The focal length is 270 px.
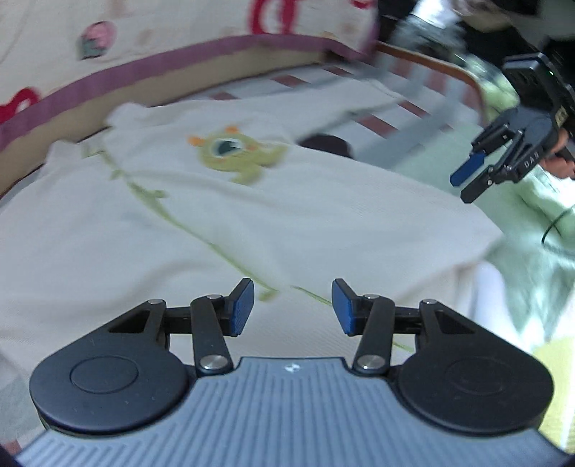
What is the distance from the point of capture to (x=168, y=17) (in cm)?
35.2

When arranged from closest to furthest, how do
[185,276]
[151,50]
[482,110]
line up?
[185,276]
[151,50]
[482,110]

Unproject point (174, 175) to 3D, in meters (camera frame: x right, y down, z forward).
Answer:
(-0.149, -0.057, 0.314)

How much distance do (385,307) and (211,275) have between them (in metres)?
0.187

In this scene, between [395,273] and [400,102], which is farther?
[400,102]

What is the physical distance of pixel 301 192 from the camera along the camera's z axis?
0.313m

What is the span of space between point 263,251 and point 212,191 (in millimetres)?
96

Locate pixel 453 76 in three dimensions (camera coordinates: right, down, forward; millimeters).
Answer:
(456, -406, 572)

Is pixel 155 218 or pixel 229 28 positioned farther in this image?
pixel 229 28

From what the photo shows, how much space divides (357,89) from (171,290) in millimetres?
576

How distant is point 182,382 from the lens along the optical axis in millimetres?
49

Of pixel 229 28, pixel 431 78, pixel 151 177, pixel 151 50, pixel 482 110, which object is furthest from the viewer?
pixel 431 78

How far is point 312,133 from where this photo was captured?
434 millimetres

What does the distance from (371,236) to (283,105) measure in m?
0.311

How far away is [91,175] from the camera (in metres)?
0.307

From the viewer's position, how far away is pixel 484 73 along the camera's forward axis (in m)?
0.533

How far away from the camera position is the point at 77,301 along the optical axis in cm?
19.9

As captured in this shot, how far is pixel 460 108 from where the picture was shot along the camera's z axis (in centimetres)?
59.4

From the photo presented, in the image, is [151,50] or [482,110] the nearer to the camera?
[151,50]

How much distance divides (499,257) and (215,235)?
1.267ft

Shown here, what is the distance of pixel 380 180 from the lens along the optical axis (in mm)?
353

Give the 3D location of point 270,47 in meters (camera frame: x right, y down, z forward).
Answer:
(-0.054, -0.433, 0.568)

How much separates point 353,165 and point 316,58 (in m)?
0.536
